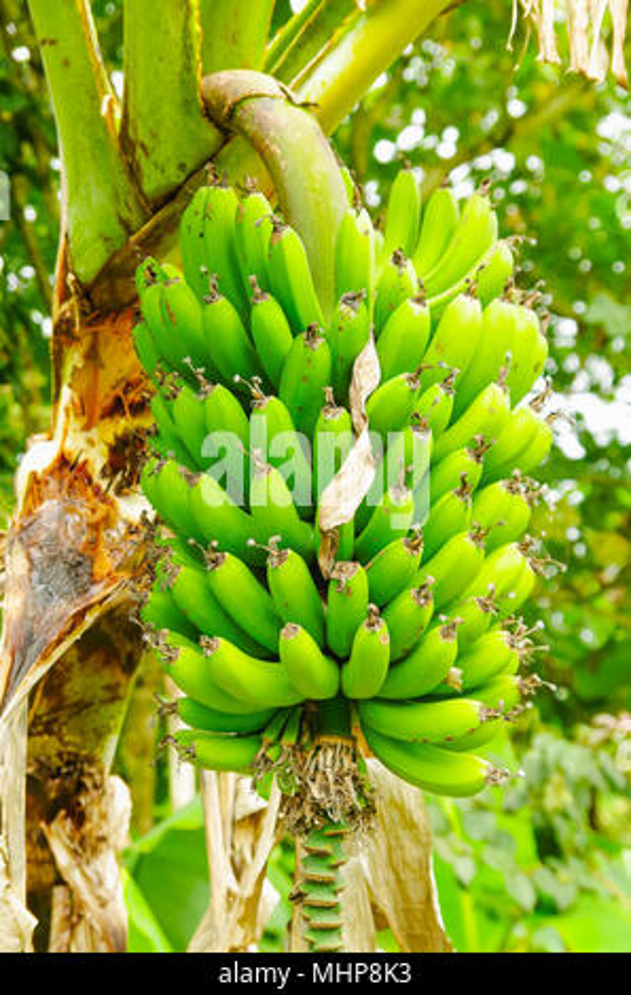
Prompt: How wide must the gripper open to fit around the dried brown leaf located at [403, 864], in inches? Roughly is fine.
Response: 3 inches

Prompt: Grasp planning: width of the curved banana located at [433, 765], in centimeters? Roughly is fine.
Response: 4 centimeters

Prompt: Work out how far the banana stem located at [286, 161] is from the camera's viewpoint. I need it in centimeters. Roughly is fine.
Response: 142 centimeters

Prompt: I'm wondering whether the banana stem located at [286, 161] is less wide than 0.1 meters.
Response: yes

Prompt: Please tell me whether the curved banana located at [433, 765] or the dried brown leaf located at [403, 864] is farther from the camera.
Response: the dried brown leaf

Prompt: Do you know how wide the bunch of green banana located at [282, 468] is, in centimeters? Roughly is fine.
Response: 36 centimeters

